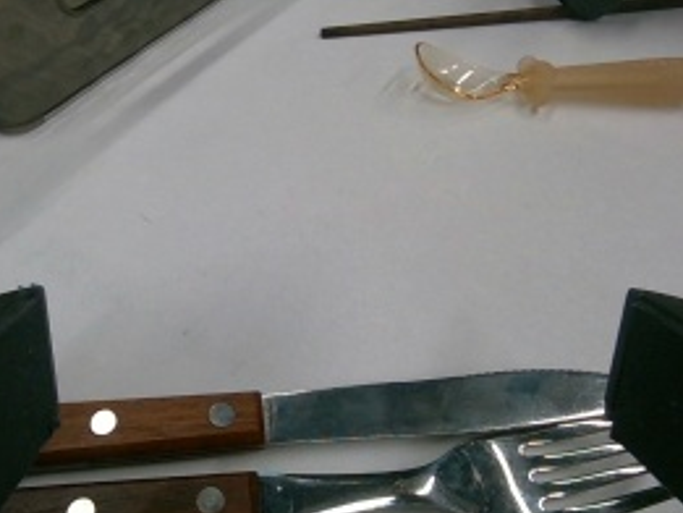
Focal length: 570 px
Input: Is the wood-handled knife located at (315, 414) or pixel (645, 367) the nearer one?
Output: pixel (645, 367)
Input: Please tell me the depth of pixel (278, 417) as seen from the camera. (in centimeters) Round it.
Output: 14 centimeters
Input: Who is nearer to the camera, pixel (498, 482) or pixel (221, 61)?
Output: pixel (498, 482)
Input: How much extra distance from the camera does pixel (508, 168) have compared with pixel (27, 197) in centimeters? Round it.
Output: 4 centimeters
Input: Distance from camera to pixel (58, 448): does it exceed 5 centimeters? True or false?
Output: true
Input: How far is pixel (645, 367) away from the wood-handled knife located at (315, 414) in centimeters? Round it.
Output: 8 centimeters
